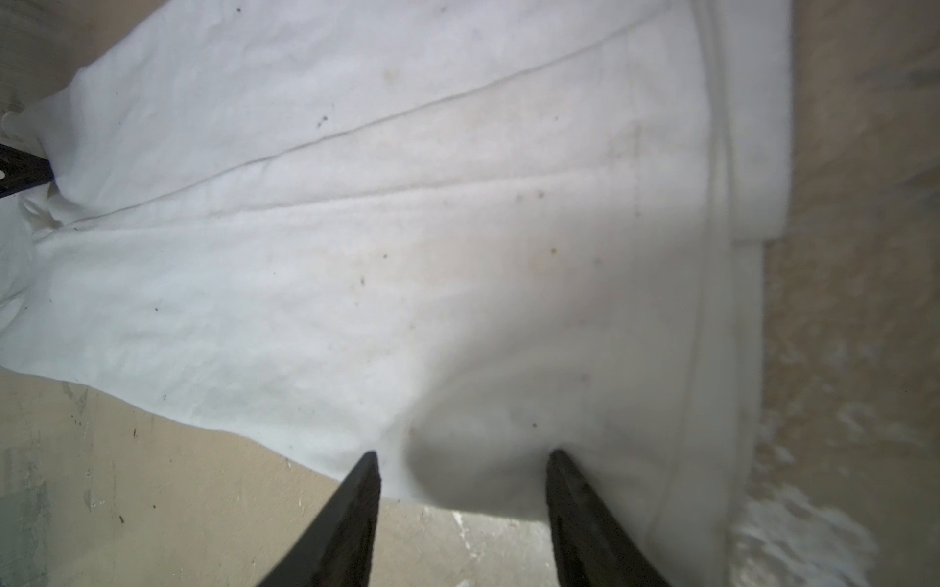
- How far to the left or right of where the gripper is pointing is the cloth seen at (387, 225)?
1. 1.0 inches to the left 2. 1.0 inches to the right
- 1
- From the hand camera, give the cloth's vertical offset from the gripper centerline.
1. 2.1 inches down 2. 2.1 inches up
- 2
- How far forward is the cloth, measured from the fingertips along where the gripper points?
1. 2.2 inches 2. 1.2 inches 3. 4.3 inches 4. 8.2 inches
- 1
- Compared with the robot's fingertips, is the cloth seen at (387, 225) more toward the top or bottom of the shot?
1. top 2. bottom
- 1
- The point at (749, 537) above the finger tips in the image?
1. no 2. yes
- 1
